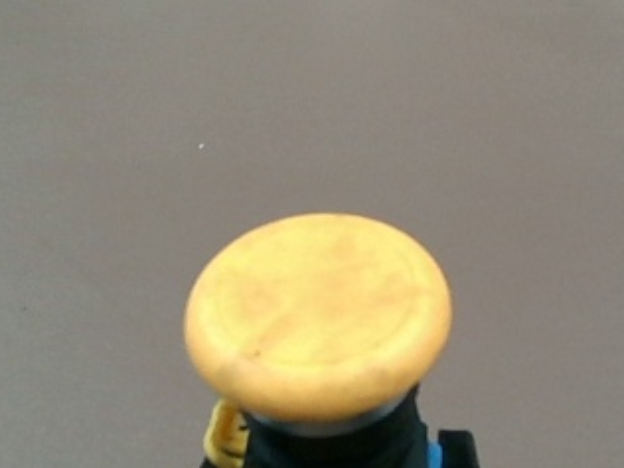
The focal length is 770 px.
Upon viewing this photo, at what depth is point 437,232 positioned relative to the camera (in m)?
0.27

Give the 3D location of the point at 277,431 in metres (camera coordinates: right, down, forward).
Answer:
(-0.005, 0.028, 0.111)

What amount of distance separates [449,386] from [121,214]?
0.15 meters

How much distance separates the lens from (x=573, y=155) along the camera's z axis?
30.0 centimetres

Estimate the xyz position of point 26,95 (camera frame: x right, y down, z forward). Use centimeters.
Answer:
(-14.3, -7.0, 40.0)

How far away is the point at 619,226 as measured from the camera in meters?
0.26

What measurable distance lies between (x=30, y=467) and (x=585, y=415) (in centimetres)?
14.7

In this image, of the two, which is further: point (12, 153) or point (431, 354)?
point (12, 153)

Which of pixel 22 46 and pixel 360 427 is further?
pixel 22 46

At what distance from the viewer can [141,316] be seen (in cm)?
25.3

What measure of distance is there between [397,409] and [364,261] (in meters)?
0.02

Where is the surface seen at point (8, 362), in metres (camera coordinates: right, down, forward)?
(-0.091, 0.039, 0.243)

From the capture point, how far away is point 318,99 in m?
0.36

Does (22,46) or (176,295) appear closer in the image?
(176,295)

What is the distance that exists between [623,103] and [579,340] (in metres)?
0.15

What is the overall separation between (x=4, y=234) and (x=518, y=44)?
10.19 inches

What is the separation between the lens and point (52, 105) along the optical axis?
0.39 metres

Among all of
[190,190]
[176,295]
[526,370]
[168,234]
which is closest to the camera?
[526,370]

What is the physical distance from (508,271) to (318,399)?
164 millimetres

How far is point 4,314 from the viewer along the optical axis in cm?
26.2

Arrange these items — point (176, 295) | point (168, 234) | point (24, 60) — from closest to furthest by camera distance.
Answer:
point (176, 295) → point (168, 234) → point (24, 60)

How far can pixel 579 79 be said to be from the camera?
352 millimetres

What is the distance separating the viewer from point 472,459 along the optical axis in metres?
0.15
